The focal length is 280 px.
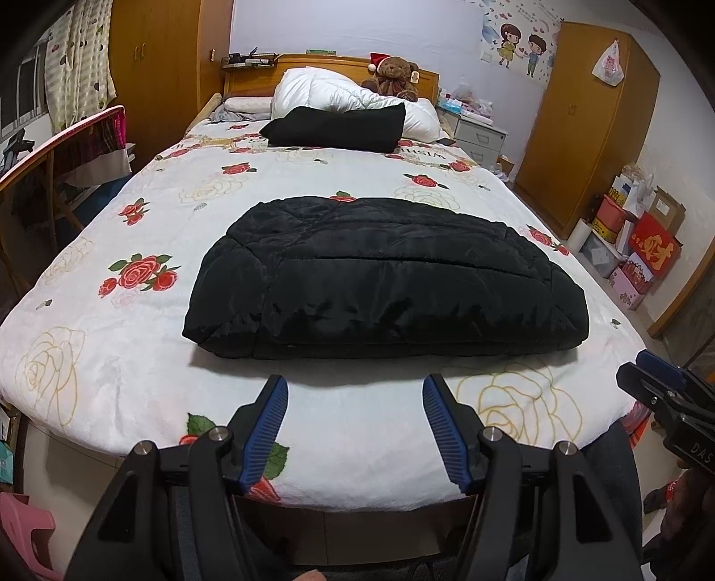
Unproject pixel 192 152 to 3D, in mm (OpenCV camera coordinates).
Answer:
(-647, -624, 840)

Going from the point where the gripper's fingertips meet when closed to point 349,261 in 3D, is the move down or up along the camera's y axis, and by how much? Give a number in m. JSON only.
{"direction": "up", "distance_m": 0.075}

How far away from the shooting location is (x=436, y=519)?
497 millimetres

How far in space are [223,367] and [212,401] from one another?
38mm

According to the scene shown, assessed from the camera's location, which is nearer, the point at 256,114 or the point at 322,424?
the point at 322,424

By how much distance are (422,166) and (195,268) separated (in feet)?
2.801

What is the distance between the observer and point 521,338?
25.0 cm

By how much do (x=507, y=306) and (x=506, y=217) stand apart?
622 mm

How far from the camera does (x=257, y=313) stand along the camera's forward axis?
220 mm

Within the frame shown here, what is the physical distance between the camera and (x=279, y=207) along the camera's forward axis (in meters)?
0.352

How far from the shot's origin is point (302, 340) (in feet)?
0.736

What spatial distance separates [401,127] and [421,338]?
41.25 inches

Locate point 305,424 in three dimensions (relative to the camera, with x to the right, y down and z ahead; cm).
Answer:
(-4.0, 10.0, 21.6)

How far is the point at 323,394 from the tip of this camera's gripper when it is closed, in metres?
0.121

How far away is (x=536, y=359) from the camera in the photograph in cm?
28.5

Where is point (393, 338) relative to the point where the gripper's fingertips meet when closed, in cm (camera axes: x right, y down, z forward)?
(3.4, -0.8, 10.2)

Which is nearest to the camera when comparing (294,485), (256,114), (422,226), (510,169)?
(294,485)

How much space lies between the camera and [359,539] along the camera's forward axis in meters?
0.453

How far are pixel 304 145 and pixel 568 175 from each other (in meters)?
1.901

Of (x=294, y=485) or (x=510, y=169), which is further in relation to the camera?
(x=510, y=169)

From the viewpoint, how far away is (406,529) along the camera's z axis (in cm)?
47.7

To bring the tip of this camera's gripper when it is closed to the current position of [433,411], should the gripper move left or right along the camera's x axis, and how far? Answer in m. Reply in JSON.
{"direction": "right", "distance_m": 0.033}

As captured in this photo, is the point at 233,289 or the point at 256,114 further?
the point at 256,114

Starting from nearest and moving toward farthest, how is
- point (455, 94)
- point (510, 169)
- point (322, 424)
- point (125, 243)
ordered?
point (322, 424) → point (125, 243) → point (455, 94) → point (510, 169)

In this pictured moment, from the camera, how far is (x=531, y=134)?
1.671 metres

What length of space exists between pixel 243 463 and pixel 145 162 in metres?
1.870

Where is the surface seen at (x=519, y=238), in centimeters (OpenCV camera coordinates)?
(26.7, -10.9, 37.5)
